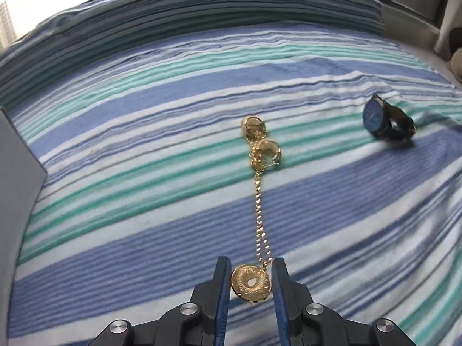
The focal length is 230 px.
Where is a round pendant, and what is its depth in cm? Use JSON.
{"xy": [250, 281], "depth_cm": 10.9}
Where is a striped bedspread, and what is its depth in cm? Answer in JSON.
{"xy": [147, 192], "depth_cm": 17.4}
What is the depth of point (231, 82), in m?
0.258
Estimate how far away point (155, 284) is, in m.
0.138
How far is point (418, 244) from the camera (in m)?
0.157
